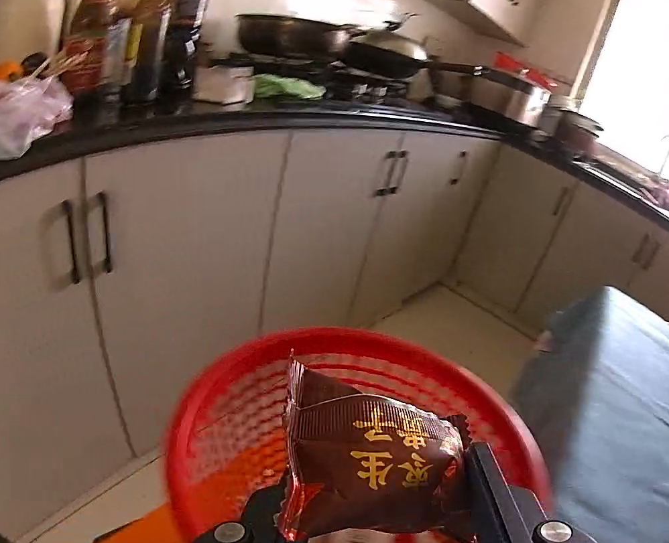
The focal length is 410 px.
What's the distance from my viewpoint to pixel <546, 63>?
It's roughly 177.4 centimeters from the lens.
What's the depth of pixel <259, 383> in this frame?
Around 25.8 centimeters.
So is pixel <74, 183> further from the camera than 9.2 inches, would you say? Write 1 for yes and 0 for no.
1
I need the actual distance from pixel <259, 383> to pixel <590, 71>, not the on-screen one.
approx 229.1 centimeters
